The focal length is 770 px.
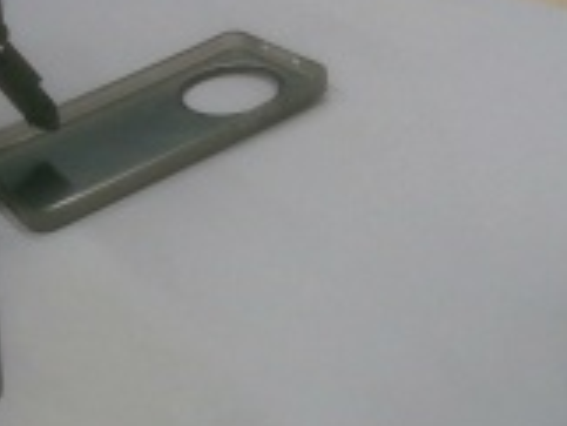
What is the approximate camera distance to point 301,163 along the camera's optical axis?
1.114 ft

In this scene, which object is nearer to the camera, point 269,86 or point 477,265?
point 477,265

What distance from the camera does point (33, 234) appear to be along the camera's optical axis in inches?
11.90

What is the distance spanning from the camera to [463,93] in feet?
1.26

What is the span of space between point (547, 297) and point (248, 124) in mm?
159

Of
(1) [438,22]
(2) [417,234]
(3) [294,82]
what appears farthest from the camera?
(1) [438,22]

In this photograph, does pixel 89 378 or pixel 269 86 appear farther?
pixel 269 86

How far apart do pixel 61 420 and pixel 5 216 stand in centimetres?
11.7

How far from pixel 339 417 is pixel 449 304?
0.202 ft

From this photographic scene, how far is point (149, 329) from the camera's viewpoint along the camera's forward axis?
258 mm

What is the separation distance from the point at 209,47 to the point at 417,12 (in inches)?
5.08

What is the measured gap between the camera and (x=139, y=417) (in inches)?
8.94

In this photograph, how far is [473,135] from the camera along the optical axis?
35.2 centimetres

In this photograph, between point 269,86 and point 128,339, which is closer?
point 128,339

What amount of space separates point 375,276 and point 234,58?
0.19m

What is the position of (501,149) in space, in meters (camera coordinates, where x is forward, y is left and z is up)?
(0.342, -0.094, 0.027)

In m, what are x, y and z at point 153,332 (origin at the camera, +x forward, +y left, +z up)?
(0.257, 0.044, -0.041)

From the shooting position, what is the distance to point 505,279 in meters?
0.27

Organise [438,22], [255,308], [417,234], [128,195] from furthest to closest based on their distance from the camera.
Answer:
1. [438,22]
2. [128,195]
3. [417,234]
4. [255,308]

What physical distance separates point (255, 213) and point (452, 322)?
3.65 inches

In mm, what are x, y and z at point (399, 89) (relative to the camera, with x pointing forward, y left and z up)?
(390, -57, 62)

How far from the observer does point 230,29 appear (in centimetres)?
44.6

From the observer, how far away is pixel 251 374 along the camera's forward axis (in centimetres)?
24.0
